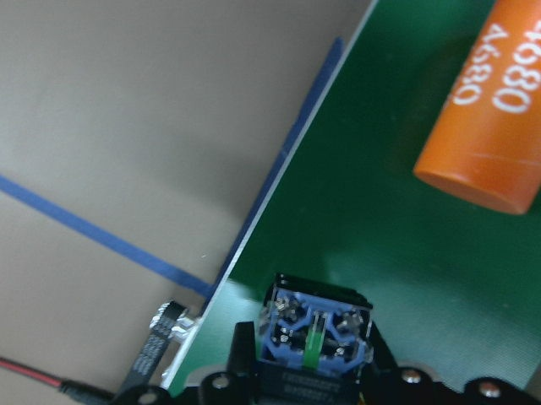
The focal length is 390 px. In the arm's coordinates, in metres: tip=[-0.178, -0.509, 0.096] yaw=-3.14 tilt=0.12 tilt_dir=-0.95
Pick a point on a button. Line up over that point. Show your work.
Button: pixel (314, 333)
Spot straight below the gripper: (303, 344)
Gap right in the image ≈ 0.004 m
Gap up in the image ≈ 0.012 m
Image right, in the arm's axes = (cos(yaw), sin(yaw)) = (cos(-3.14), sin(-3.14)) = (-1.000, -0.002)
Image up, in the arm's axes = (-sin(yaw), cos(yaw)) = (0.002, -1.000)
Move = gap right · image right + gap up · image up = 0.004 · (-1.000, -0.002) + 0.012 · (0.002, -1.000) = (-0.004, -0.012) m
New position = tip + move = (-0.178, -0.509) + (-0.004, -0.012) = (-0.182, -0.521) m
Distance to move = √((-0.004)² + (-0.012)²) = 0.013 m
Already lined up (within 0.02 m)? 0.013 < 0.02, so yes
